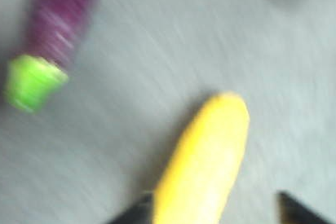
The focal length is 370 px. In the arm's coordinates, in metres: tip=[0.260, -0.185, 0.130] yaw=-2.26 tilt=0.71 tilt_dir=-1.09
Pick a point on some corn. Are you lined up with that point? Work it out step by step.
Corn: pixel (196, 194)
Going straight down, the gripper lands at: (172, 216)
Gap right in the picture ≈ 0.014 m
Gap up in the picture ≈ 0.013 m
Picture right, in the arm's axes = (cos(yaw), sin(yaw)) = (cos(-2.26), sin(-2.26)) = (-0.636, -0.772)
Picture up, in the arm's axes = (-sin(yaw), cos(yaw)) = (0.772, -0.636)
Move = gap right * picture right + gap up * picture up = 0.014 * (-0.636, -0.772) + 0.013 * (0.772, -0.636) = (0.001, -0.019) m
Goal = tip + move = (0.260, -0.185) + (0.001, -0.019) = (0.261, -0.204) m
Length of the move = sqrt(0.001^2 + (-0.019)^2) = 0.019 m
Lined up (within 0.02 m)? 0.019 < 0.02, so yes
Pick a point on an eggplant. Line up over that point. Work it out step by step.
Eggplant: pixel (65, 6)
Going straight down, the gripper lands at: (172, 216)
Gap right in the picture ≈ -0.067 m
Gap up in the picture ≈ 0.124 m
Picture right, in the arm's axes = (cos(yaw), sin(yaw)) = (cos(-2.26), sin(-2.26)) = (-0.636, -0.772)
Picture up, in the arm's axes = (-sin(yaw), cos(yaw)) = (0.772, -0.636)
Move = gap right * picture right + gap up * picture up = -0.067 * (-0.636, -0.772) + 0.124 * (0.772, -0.636) = (0.138, -0.027) m
Goal = tip + move = (0.260, -0.185) + (0.138, -0.027) = (0.398, -0.212) m
Length of the move = sqrt(0.138^2 + (-0.027)^2) = 0.141 m
Already lined up (within 0.02 m)? 0.141 >= 0.02, so no
